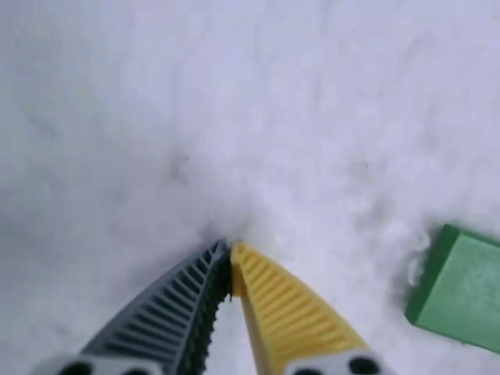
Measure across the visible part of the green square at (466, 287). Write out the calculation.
True size ≈ 3.5 cm
Edge pixels: (450, 338), (483, 237)
Size in the image = sqrt((483 - 450)^2 + (338 - 237)^2) = 106 px
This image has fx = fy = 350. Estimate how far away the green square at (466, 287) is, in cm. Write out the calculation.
Distance = focal length * true size / size in the image = 350 * 3.5 / 106 = 11.6 cm
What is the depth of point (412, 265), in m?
0.12
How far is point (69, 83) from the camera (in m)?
0.11
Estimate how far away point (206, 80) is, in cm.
11.1
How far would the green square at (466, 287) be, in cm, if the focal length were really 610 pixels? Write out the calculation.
Distance = focal length * true size / size in the image = 610 * 3.5 / 106 = 20.1 cm
